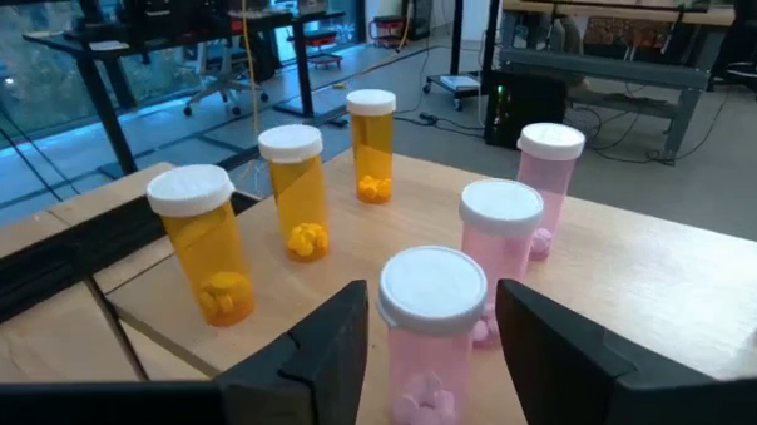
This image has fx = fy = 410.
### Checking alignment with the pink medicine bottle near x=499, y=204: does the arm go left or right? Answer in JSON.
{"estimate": "right"}

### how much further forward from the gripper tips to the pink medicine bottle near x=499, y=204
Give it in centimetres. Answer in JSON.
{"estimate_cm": 2.8}

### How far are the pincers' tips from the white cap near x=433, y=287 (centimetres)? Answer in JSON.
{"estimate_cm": 0.9}

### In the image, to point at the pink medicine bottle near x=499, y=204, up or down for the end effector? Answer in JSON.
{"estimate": "up"}

